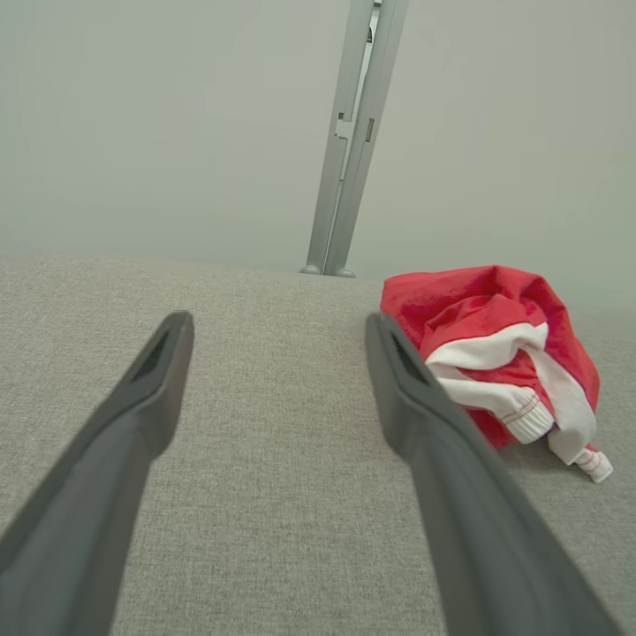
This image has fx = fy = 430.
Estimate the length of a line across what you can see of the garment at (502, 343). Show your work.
Physical size ≈ 15.4 cm
Endpoints: (443, 271), (610, 474)
Size in the image = sqrt((610 - 443)^2 + (474 - 271)^2) = 263 px
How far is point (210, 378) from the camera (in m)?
0.292
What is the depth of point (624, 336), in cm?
42.3
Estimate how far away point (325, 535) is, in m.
0.209
